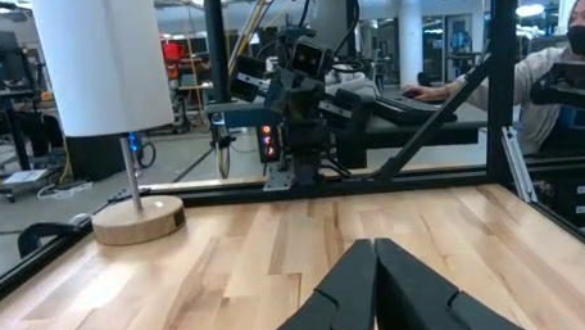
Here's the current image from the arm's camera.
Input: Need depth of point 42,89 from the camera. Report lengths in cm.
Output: 431.7
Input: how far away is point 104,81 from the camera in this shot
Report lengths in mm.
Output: 590
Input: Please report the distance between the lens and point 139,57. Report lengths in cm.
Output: 61.1
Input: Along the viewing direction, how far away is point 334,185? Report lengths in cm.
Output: 77.2
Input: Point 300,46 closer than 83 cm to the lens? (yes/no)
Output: Yes
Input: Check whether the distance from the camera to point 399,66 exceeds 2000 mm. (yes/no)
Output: Yes
